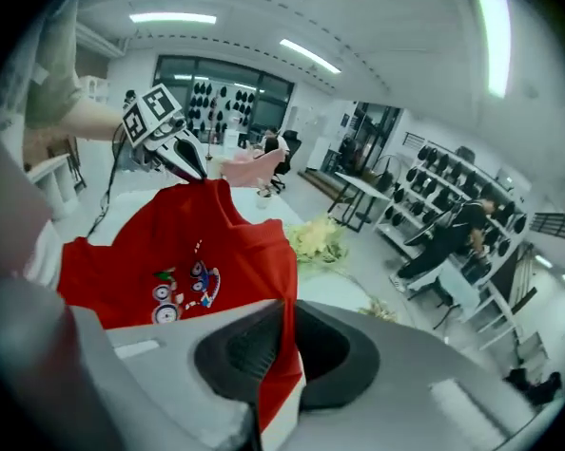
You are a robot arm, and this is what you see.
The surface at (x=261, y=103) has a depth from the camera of 323cm.
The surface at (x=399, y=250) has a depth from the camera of 224cm.
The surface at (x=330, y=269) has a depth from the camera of 30cm.
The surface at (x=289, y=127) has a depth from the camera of 347cm.
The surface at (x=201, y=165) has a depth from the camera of 26cm.
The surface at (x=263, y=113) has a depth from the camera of 344cm.
